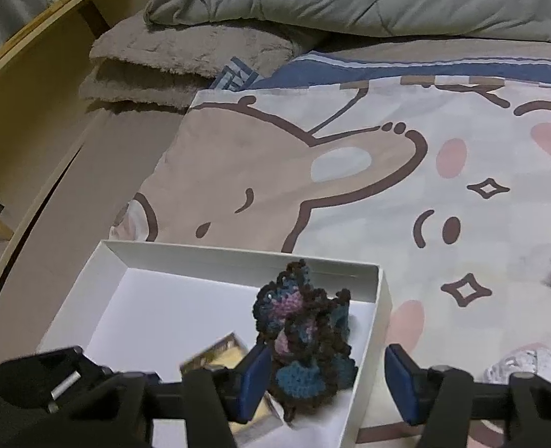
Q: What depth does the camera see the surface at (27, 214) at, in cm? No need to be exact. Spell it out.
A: sixty-four centimetres
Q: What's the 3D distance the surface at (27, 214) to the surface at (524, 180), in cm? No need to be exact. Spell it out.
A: eighty centimetres
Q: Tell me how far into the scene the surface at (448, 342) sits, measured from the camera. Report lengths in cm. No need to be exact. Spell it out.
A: twenty-three centimetres
